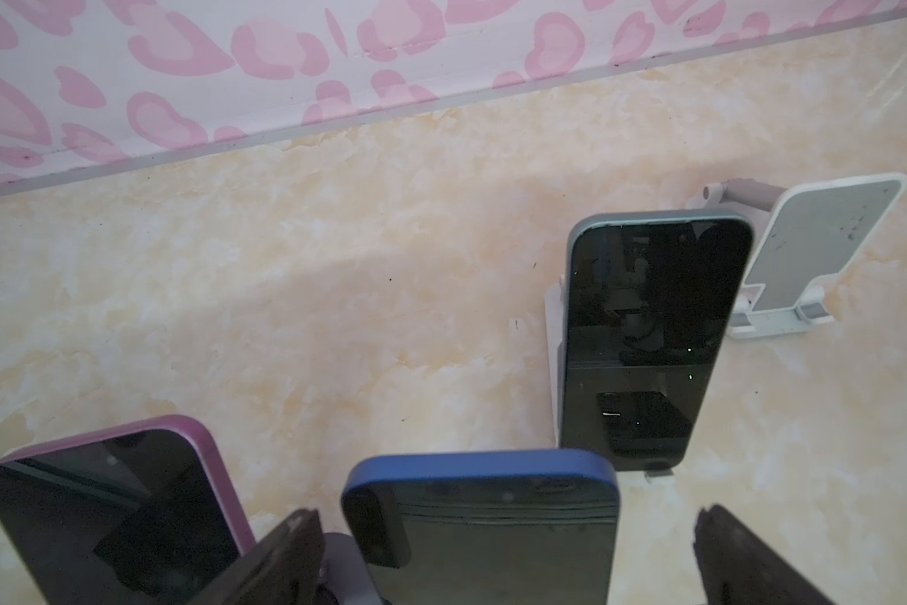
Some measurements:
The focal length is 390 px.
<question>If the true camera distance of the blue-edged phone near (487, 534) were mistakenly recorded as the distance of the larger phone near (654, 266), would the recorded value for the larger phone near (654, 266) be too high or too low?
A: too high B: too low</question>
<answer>B</answer>
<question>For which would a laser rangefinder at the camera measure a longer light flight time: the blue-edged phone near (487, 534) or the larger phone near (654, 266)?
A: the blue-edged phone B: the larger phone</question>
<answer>B</answer>
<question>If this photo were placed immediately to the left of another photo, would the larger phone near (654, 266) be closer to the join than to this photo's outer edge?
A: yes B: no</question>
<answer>A</answer>
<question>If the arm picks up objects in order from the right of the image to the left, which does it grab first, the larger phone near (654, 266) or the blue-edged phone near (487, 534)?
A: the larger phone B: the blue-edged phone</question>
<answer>A</answer>
